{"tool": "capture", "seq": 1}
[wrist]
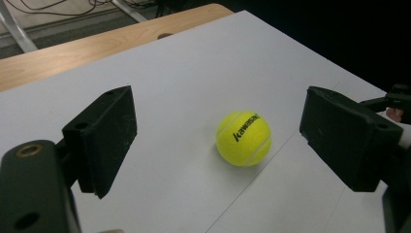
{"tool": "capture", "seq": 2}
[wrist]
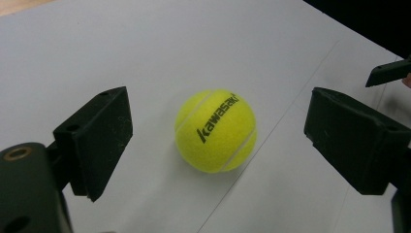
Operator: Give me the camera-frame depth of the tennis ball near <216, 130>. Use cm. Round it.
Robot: approx. 14 cm
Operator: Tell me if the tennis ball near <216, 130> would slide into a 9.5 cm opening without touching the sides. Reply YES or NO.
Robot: YES
